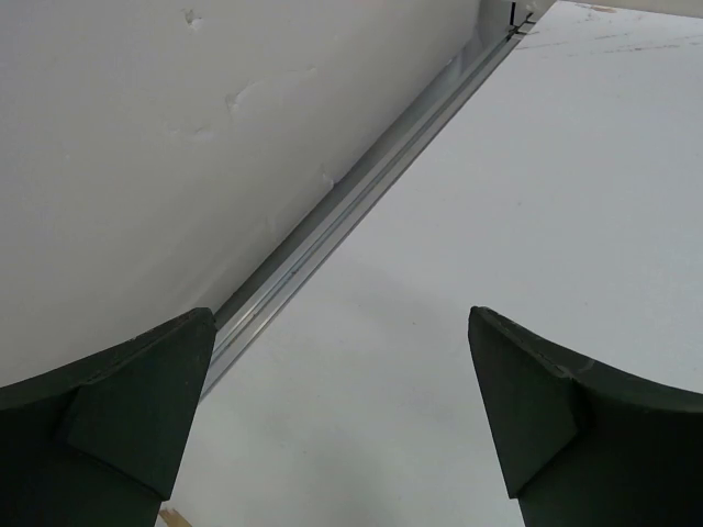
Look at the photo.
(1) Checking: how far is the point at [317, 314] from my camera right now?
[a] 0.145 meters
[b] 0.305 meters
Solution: b
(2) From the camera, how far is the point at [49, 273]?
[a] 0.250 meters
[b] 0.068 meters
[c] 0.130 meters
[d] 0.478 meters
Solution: a
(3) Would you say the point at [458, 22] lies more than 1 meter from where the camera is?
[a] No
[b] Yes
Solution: a
